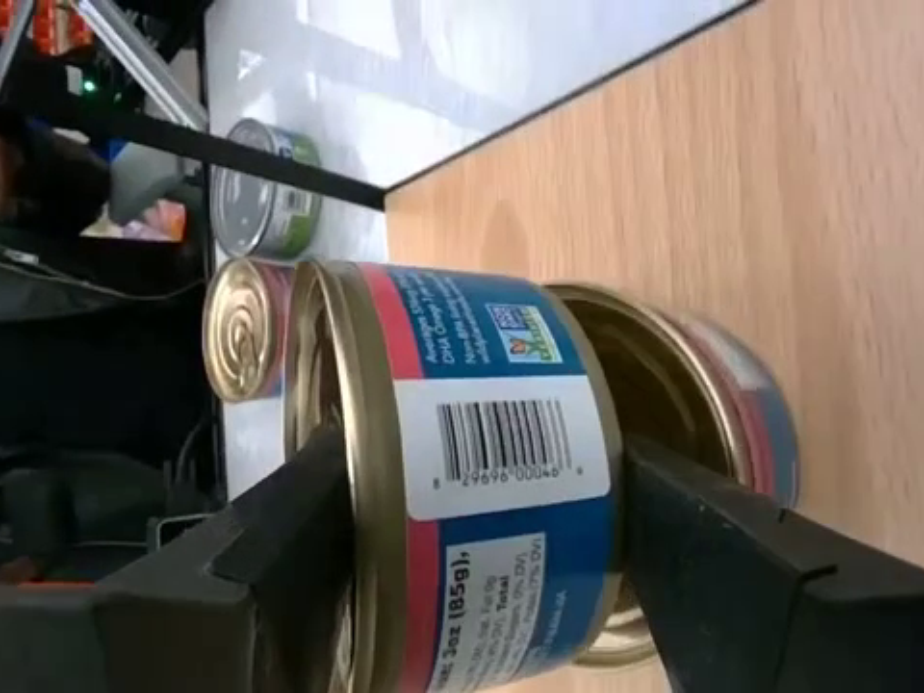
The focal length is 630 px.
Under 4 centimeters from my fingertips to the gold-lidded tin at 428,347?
Yes.
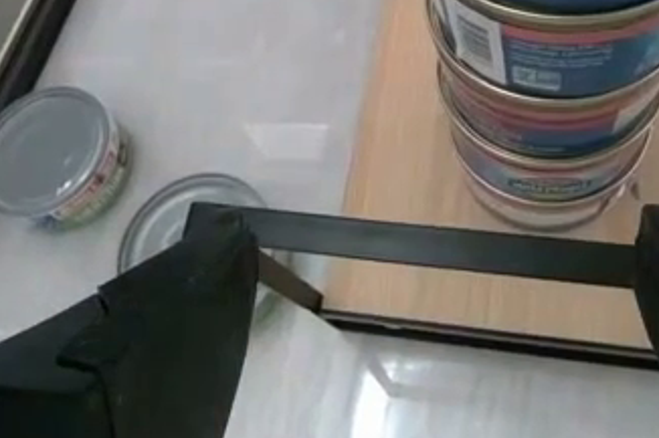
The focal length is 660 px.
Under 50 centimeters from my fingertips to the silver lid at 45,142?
Yes.
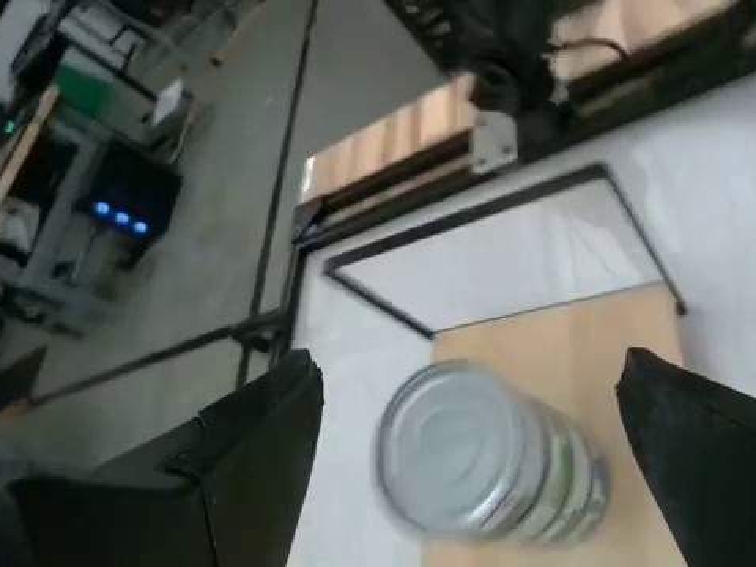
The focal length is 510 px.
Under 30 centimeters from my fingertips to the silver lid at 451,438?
Yes.
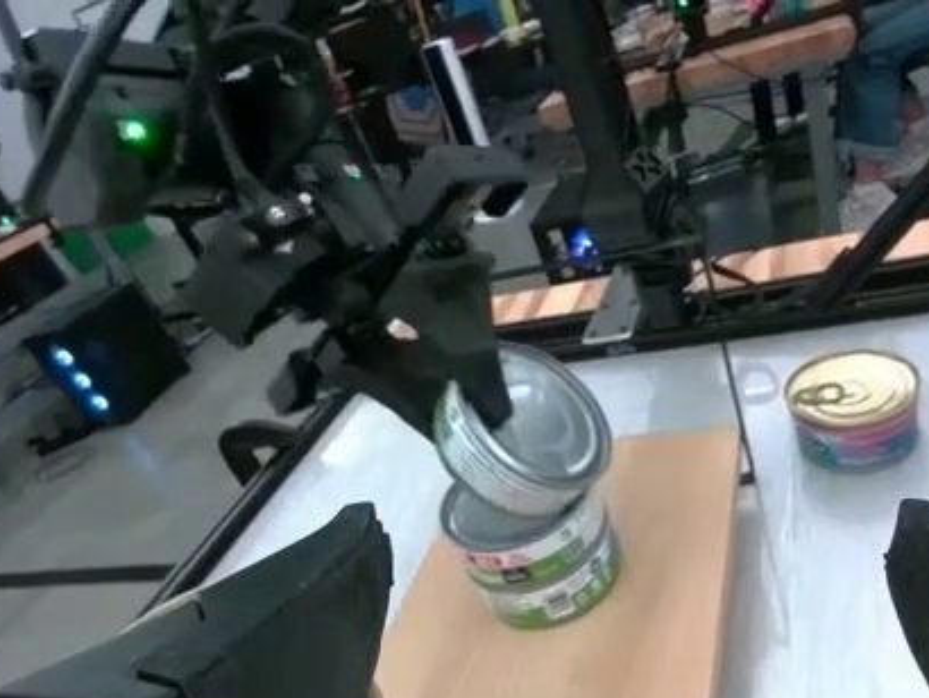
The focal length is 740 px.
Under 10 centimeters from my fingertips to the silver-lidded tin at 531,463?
No.
